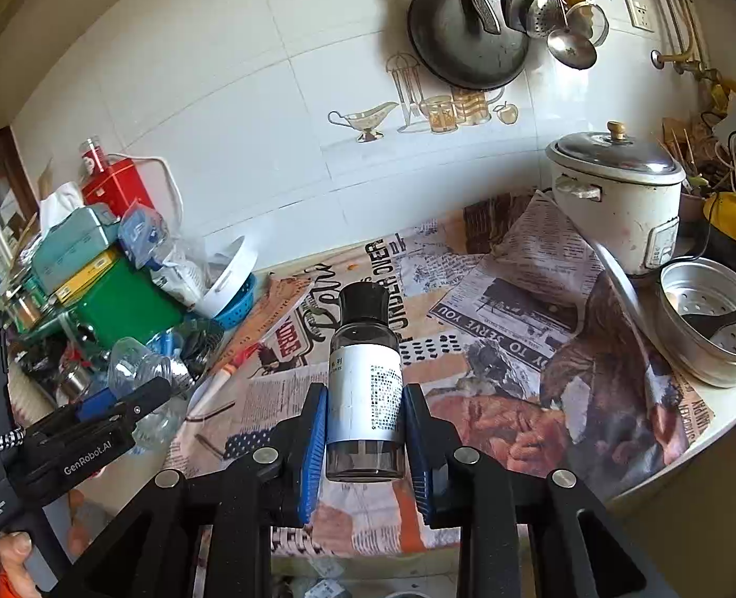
**Question:** closer to camera: pixel x=141, y=462 or the black-capped labelled bottle at pixel x=365, y=382? Tell me briefly.
**Answer:** Going with the black-capped labelled bottle at pixel x=365, y=382.

**Question:** closer to camera: pixel x=565, y=171 or pixel x=305, y=180? Tell me briefly.
**Answer:** Going with pixel x=565, y=171.

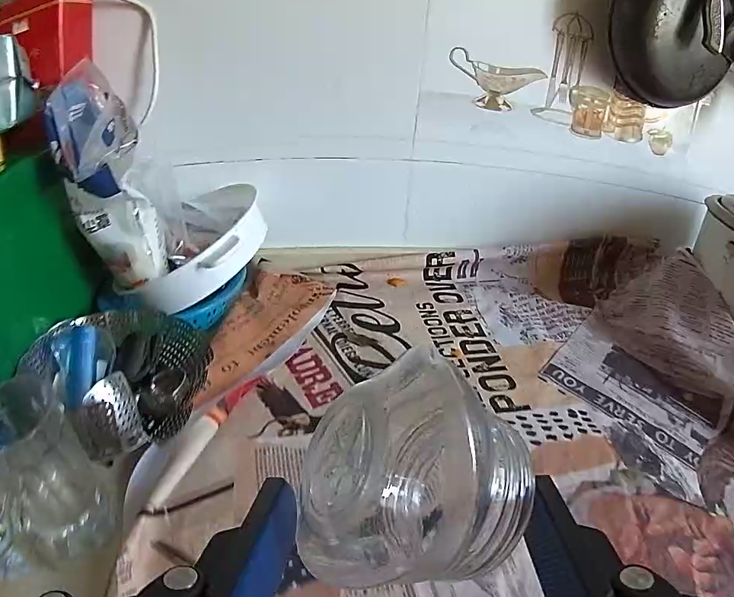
**Question:** closer to camera: pixel x=43, y=133 or the newspaper-covered worktop at pixel x=599, y=366? Tell me briefly.
**Answer:** Going with pixel x=43, y=133.

**Question:** closer to camera: pixel x=58, y=470 or the hanging black round wok at pixel x=664, y=42? Tell me briefly.
**Answer:** Going with pixel x=58, y=470.

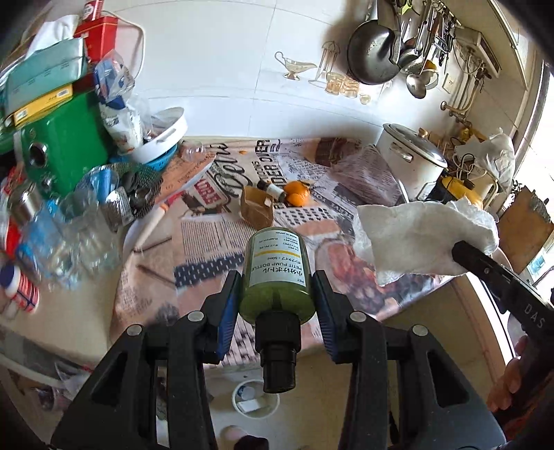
**Question:** closer to camera: the small dark bottle at pixel x=272, y=188 or pixel x=424, y=351? Tell me briefly.
**Answer:** Going with pixel x=424, y=351.

**Question:** closer to camera: the small green pump bottle at pixel x=275, y=273 or the newspaper-print tablecloth at pixel x=311, y=166? Tell me briefly.
**Answer:** Going with the small green pump bottle.

